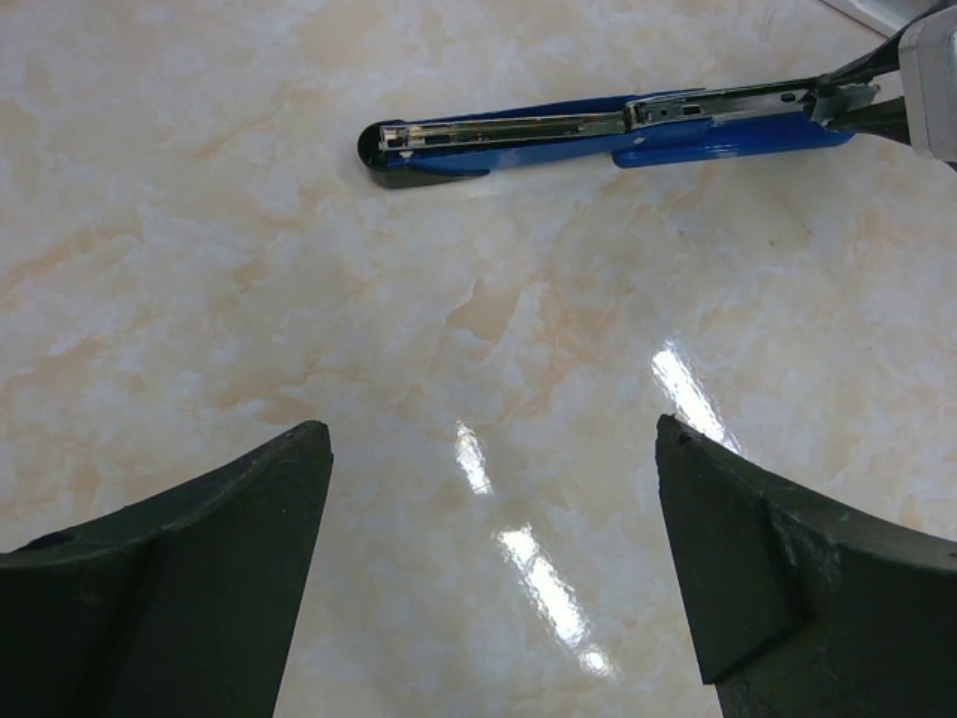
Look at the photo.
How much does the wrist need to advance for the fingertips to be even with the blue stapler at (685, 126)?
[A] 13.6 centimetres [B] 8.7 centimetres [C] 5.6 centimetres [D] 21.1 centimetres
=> D
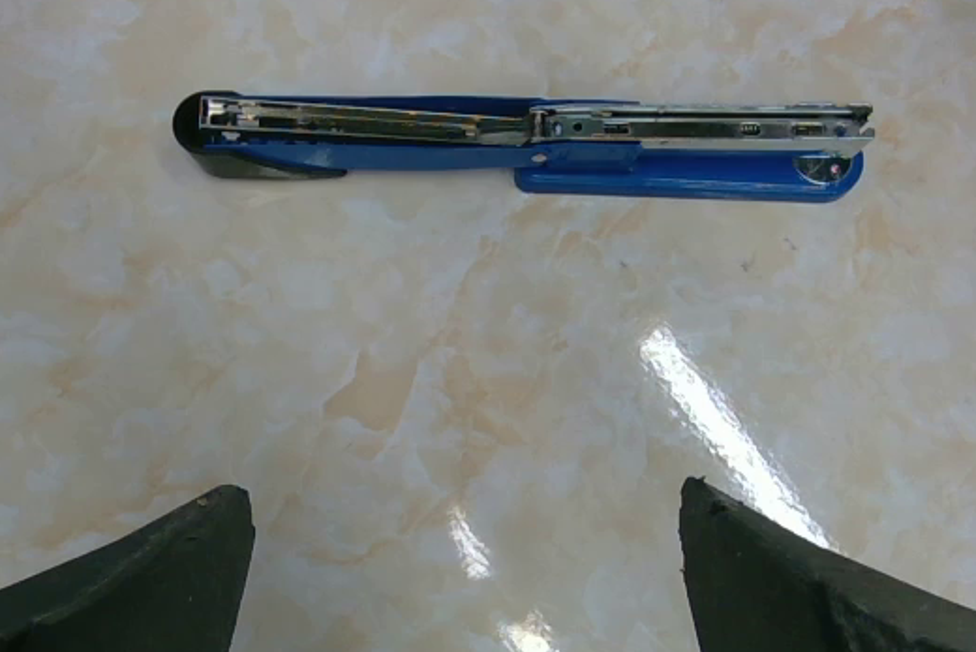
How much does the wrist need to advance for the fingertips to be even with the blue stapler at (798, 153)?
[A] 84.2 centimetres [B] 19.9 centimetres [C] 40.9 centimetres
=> B
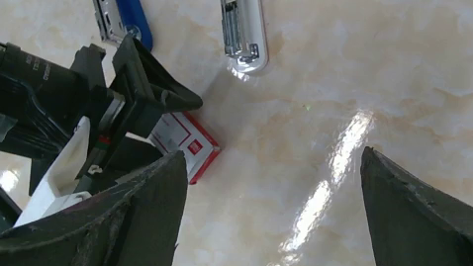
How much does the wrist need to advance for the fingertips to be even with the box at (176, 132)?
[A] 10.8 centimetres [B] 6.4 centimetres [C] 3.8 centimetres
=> A
